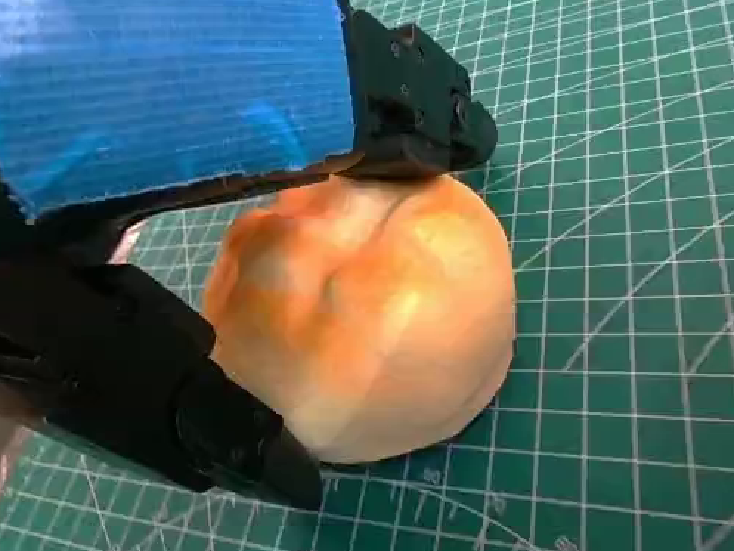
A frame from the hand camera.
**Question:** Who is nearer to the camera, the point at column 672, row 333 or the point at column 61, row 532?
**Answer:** point at column 672, row 333

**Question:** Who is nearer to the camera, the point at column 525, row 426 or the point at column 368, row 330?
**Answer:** point at column 368, row 330

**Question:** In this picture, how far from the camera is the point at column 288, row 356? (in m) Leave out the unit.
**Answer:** 0.113

